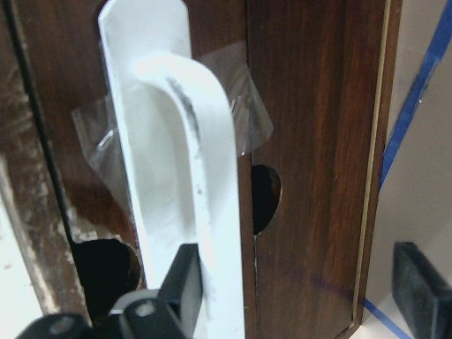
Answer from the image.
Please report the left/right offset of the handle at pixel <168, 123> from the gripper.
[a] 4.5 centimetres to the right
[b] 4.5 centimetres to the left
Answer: [b] 4.5 centimetres to the left
